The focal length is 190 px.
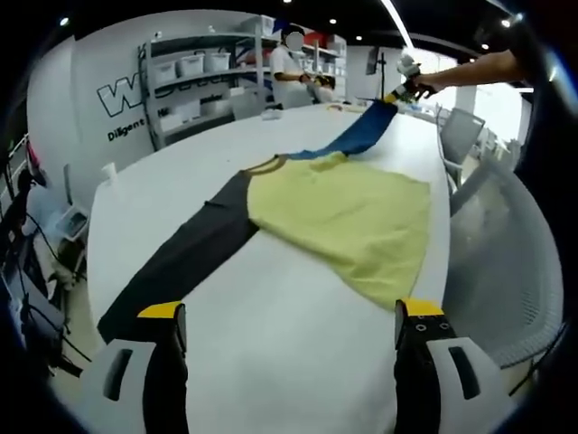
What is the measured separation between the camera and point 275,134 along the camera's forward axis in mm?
756

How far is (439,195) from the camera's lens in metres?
0.368

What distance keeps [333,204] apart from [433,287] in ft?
0.726

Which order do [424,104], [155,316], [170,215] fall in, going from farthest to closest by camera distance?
[424,104] > [170,215] > [155,316]

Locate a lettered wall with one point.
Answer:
[122, 96]

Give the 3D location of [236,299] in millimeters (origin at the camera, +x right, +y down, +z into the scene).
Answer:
(-67, 100, 208)

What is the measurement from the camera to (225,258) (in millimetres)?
255

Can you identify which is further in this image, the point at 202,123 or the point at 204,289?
the point at 202,123

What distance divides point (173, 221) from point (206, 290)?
18.8 centimetres

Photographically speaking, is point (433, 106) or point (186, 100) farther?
point (433, 106)

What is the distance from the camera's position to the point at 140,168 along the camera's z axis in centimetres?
61.6

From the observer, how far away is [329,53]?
301.4cm

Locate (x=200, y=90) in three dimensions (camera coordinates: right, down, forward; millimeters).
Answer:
(-1318, -1807, 2096)

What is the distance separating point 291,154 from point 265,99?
2.372 meters

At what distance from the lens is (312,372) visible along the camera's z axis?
140 millimetres

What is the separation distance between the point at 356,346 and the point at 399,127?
1.230 meters

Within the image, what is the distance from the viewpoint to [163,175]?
1.676 feet

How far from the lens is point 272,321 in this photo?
186 millimetres
